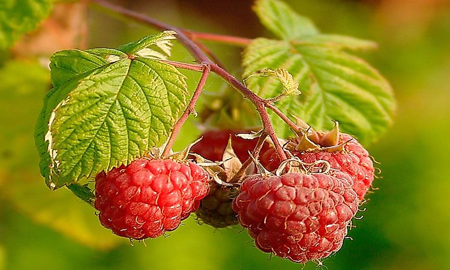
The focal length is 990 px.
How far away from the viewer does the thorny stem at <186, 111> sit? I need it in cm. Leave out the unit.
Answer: 14.7
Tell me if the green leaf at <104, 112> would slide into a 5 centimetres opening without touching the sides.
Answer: Yes.
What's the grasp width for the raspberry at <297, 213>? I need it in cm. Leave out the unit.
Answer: 1.7
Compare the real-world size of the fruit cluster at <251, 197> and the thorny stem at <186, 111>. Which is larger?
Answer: fruit cluster
